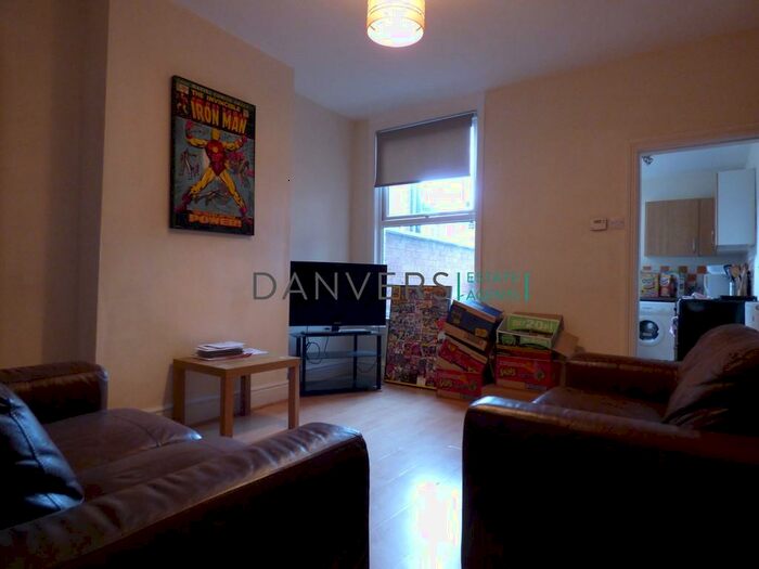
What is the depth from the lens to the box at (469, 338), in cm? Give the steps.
Edge pixels: (443, 327), (488, 348)
Real span parallel to the image plane ≈ 41.8 cm
Apparent span = √((488 - 443)² + (348 - 327)²) = 50 px
Focal length ≈ 440 px
Depth = focal length × real span / apparent span = 440 × 41.8 / 50 = 367.8 cm
